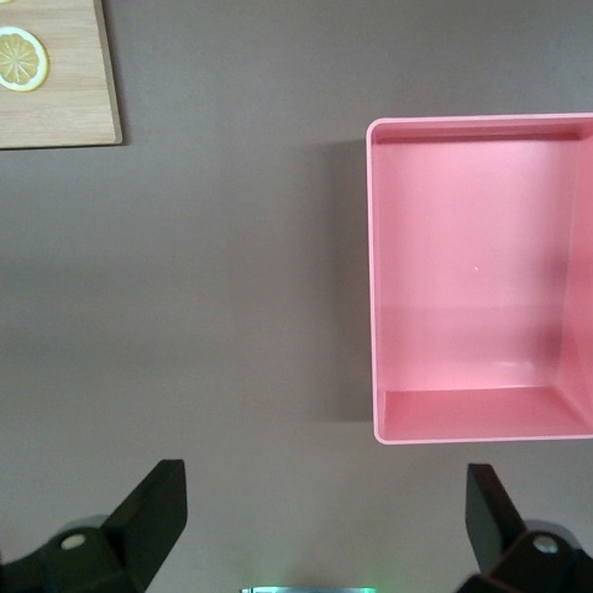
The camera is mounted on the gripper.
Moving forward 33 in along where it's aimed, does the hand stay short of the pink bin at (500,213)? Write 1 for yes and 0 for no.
0
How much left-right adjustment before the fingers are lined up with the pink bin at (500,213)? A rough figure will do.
Right 17 cm.
